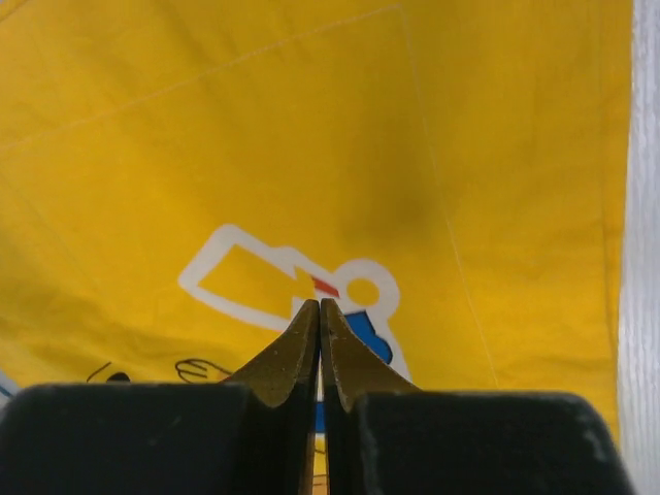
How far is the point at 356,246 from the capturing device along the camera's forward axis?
0.16 meters

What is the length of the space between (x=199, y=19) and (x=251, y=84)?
0.02m

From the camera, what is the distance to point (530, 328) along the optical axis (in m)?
0.16

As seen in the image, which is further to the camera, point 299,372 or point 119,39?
point 119,39

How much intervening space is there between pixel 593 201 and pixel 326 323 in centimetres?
8.8

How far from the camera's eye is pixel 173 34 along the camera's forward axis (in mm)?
132

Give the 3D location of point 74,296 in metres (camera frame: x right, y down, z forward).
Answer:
(-0.170, 0.030, 0.267)

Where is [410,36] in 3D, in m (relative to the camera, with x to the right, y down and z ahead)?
(0.022, -0.059, 0.109)

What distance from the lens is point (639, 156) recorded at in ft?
0.36

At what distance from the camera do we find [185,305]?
22.8cm

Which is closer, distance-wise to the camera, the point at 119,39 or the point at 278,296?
the point at 119,39

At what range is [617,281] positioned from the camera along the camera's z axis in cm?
13.3

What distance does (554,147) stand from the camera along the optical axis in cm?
11.4

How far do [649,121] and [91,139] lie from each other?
0.20 meters

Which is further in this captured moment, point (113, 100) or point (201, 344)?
point (201, 344)

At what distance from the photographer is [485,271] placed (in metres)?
0.15

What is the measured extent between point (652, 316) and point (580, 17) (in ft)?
0.34

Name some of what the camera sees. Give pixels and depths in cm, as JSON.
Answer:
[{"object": "printed mat", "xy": [206, 134], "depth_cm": 15.2}]
